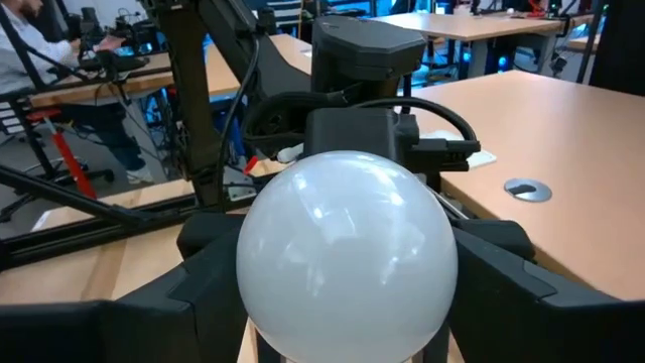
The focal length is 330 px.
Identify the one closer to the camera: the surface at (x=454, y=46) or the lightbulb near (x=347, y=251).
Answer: lightbulb near (x=347, y=251)
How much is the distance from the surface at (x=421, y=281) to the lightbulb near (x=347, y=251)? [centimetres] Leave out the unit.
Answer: 1.8
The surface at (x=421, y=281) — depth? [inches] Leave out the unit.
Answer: 2.9
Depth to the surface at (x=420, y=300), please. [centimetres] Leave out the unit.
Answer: 7.4
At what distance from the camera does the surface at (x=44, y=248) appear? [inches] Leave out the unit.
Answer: 22.7
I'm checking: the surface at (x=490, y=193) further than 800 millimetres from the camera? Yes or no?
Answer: no
